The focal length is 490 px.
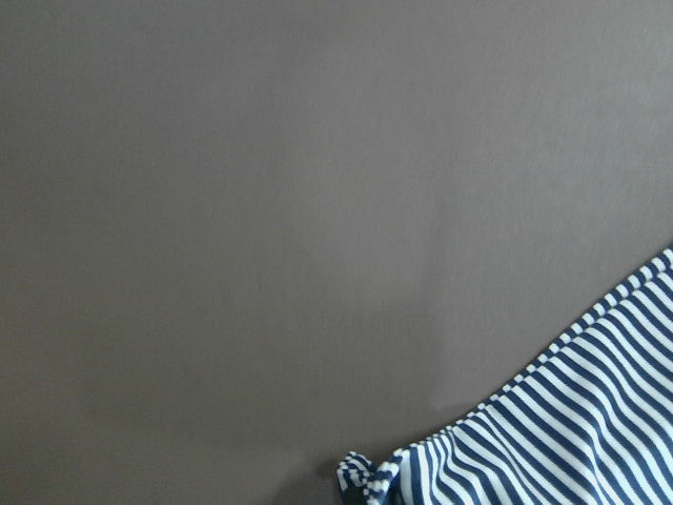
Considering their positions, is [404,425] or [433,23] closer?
[404,425]

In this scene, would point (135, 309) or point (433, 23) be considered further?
point (433, 23)

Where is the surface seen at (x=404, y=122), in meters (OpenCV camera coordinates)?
(0.031, -0.061, 0.224)

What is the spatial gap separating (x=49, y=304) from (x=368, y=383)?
0.453 ft

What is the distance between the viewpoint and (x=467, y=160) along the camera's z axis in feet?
0.735

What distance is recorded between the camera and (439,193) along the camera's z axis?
0.725 feet

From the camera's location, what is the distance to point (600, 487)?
206 millimetres

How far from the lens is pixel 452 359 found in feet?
0.700

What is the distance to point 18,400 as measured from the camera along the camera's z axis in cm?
19.8

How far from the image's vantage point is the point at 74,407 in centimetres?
20.0

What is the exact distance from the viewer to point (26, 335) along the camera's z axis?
0.662 feet

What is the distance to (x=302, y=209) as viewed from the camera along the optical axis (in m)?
0.216

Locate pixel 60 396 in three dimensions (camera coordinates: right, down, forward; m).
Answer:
(-0.113, 0.058, 0.200)

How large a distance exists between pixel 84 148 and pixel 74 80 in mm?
32

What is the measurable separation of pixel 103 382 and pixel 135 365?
0.56 inches

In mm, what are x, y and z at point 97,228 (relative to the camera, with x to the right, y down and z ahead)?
(-103, -11, 210)

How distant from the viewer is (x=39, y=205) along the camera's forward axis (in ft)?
0.686

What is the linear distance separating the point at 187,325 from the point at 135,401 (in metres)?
0.037

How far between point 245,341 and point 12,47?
16.6 centimetres

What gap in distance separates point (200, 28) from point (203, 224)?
0.091 meters

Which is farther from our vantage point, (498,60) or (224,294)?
(498,60)
